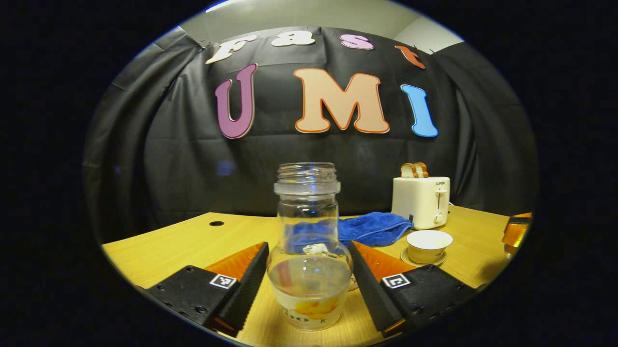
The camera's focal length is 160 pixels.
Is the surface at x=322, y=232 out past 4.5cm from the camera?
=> yep
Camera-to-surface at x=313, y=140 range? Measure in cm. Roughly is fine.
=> about 52cm
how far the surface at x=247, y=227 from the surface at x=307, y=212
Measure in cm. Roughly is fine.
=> about 43cm
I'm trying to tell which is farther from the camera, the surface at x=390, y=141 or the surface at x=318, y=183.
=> the surface at x=390, y=141
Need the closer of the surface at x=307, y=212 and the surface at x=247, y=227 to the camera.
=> the surface at x=307, y=212
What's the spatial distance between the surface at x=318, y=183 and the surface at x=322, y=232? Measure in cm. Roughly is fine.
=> about 3cm
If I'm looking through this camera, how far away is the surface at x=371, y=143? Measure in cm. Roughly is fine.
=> about 52cm
